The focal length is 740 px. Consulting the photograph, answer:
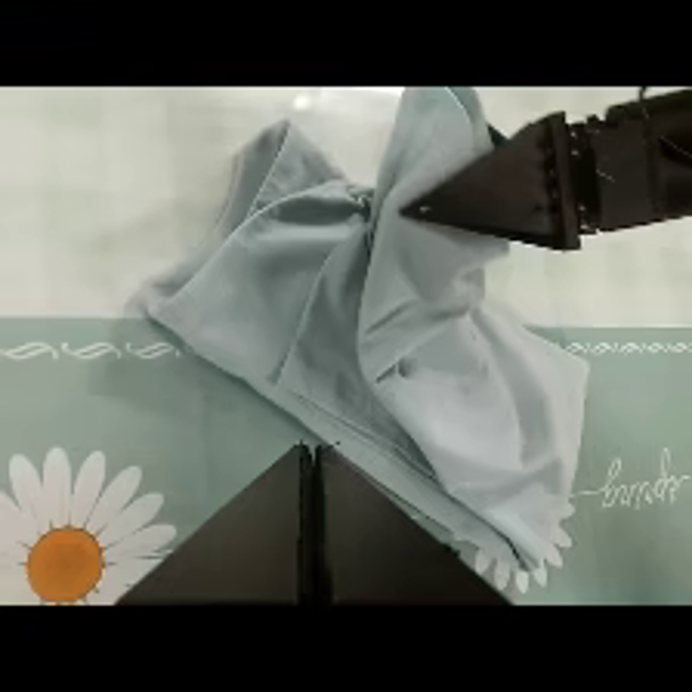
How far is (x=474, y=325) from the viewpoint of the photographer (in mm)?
552

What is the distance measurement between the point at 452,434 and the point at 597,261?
0.255 m

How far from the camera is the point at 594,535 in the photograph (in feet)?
1.874

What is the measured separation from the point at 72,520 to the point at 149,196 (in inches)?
7.79

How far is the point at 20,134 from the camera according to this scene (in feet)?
1.391

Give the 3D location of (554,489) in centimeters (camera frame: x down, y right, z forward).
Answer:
(9.9, 17.5, 56.0)

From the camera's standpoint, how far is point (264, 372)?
0.463m

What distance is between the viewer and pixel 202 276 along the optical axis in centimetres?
45.8

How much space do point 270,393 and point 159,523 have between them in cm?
10.4

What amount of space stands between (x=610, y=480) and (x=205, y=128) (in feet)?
1.344

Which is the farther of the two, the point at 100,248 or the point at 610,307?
the point at 610,307

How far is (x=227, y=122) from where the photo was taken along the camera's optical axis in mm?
496

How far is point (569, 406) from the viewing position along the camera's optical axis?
0.588 m

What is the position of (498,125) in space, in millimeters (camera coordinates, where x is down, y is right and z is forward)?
(-198, 150, 629)

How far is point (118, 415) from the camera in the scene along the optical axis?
0.412 meters

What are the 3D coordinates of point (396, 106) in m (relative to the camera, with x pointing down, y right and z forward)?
(-0.195, 0.058, 0.576)

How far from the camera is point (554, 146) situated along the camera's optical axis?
350 millimetres

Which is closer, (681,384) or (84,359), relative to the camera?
(84,359)

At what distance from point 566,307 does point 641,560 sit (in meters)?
0.211

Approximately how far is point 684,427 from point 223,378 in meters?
0.434

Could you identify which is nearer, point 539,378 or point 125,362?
point 125,362
